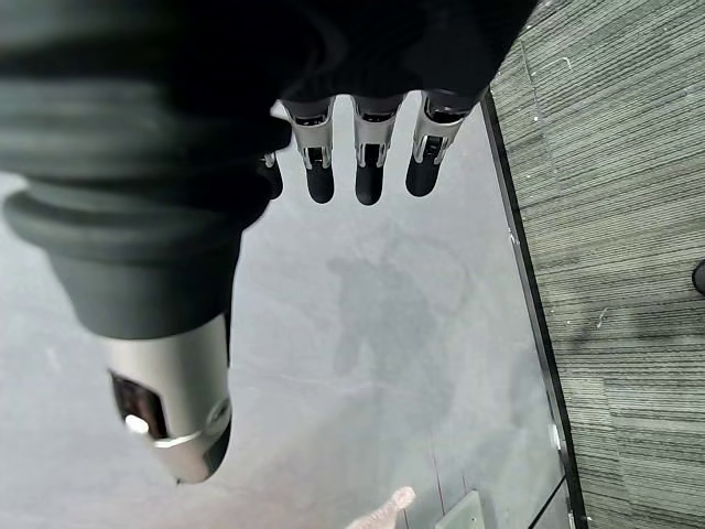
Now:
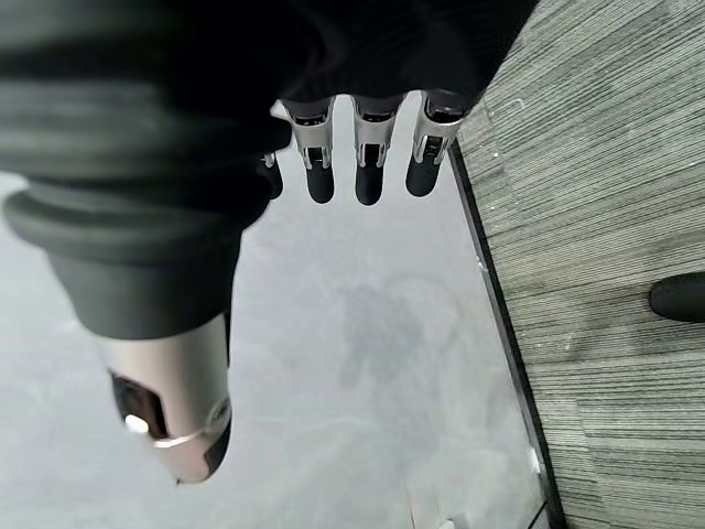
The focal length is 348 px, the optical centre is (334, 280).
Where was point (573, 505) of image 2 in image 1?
[591, 482]
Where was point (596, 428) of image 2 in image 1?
[623, 407]
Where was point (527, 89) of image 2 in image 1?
[574, 47]
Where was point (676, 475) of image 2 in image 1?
[703, 458]
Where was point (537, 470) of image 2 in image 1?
[557, 446]
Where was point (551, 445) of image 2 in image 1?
[573, 423]
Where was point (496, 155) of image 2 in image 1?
[535, 120]
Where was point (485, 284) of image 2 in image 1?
[515, 258]
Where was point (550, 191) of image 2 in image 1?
[593, 159]
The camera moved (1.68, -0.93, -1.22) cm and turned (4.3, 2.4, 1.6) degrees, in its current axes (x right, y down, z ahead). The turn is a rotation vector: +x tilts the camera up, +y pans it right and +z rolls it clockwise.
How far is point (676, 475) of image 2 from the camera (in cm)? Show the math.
In image 1: (703, 458)
Lens distortion: too large to triangulate
Depth by eye ≈ 55.6 cm
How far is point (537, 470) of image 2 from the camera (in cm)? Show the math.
In image 1: (557, 446)
Lens distortion: small
Without the rotation = (557, 446) rotated by (-4.3, -2.4, -1.6) degrees = (550, 468)
Shift in x = 550 - 537 = 13 px
Pixels from centre = 550 - 334 = 216 px
Depth = (focal length × move right - pixels from centre × move ahead) / shift = (348 × 1.68 - 216 × (-1.22)) / 13 = (584.64 - (-263.52)) / 13 = 848.16 / 13 = 65.2 cm
